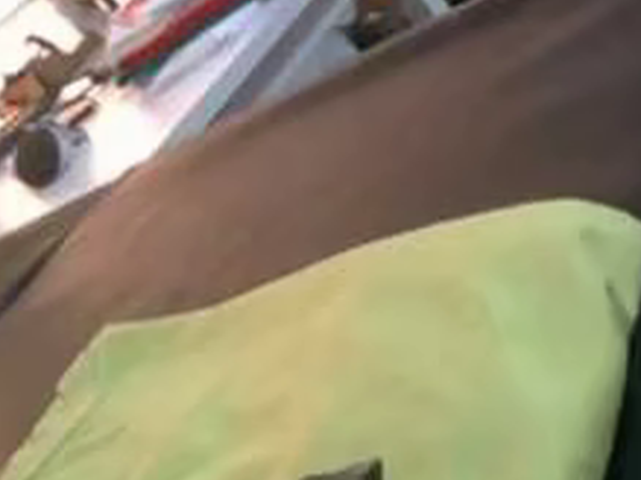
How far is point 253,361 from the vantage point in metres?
0.354

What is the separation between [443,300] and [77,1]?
3074 millimetres

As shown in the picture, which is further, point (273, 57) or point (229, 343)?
point (273, 57)

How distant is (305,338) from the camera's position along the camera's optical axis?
1.098ft

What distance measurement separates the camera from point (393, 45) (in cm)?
63.1

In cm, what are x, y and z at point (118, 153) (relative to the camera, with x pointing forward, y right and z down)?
(97.0, -18.7, -8.2)

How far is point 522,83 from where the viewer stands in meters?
0.458

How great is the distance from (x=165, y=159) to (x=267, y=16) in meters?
0.297

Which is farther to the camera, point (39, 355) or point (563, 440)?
point (39, 355)

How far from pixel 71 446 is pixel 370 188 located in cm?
18.4

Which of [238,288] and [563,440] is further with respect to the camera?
[238,288]

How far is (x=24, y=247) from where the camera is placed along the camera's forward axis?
0.897 metres

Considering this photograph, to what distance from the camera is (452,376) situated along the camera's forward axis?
26.3 centimetres

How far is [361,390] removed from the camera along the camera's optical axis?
289 mm

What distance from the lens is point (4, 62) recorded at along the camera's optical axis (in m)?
4.185

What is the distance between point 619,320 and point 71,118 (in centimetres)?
113.2

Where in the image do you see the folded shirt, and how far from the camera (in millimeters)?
[343,434], 286 millimeters

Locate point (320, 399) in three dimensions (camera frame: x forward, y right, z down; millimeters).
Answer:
(300, 1, 49)
